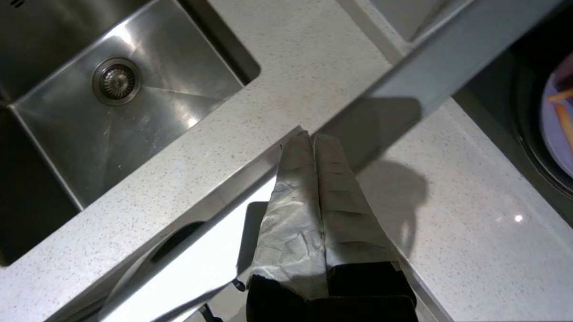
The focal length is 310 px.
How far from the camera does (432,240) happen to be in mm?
429

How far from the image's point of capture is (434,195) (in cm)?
43.2

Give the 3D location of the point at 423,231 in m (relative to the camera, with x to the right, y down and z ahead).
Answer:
(0.189, 0.098, 0.430)

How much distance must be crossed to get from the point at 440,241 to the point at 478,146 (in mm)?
142

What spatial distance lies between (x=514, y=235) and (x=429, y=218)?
11.7 cm

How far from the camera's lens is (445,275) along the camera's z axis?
42.5cm

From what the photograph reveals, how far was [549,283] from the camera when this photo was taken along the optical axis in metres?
0.421

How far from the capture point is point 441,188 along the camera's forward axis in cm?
43.2

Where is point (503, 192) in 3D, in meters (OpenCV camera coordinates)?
(0.299, 0.043, 0.428)

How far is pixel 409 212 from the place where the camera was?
1.417 ft

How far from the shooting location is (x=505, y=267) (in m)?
0.424

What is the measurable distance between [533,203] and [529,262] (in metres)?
0.080

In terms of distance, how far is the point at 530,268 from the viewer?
423 millimetres

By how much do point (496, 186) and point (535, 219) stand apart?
2.67 inches
